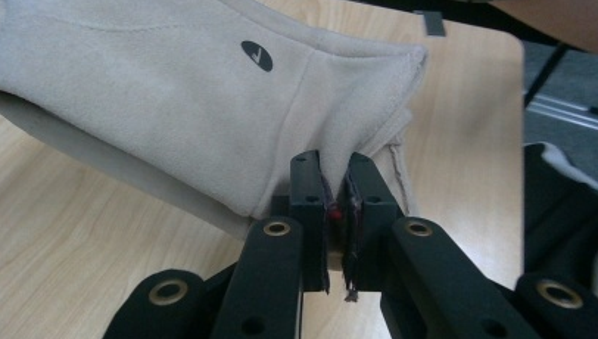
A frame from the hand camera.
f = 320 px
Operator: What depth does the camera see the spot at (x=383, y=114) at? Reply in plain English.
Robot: 117 mm or so.
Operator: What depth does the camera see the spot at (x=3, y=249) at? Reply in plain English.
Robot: 236 mm or so.
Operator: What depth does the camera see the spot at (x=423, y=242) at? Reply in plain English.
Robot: 67 mm or so.
